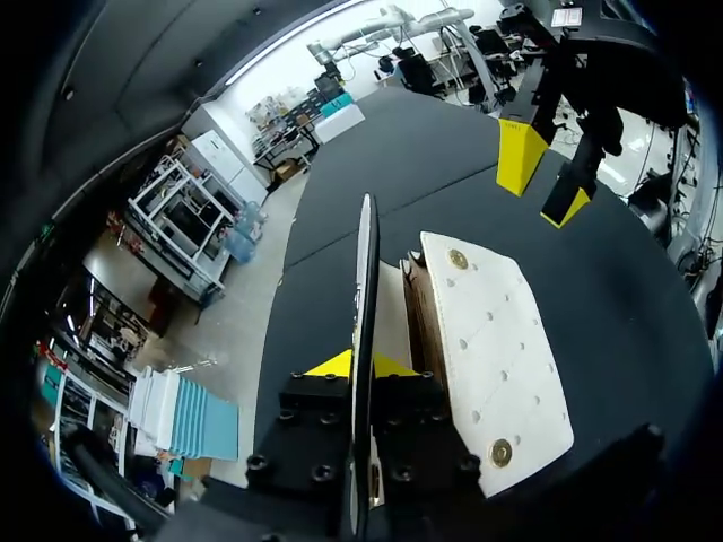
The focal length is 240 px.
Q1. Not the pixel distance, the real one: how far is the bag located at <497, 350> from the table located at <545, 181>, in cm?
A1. 35.3 cm

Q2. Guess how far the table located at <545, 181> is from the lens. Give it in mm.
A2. 304 mm

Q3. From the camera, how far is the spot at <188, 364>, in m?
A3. 2.264 m

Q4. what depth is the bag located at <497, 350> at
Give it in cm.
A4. 13.3 cm

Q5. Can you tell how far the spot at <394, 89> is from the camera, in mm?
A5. 1591 mm

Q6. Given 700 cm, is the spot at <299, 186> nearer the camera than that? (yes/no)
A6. yes

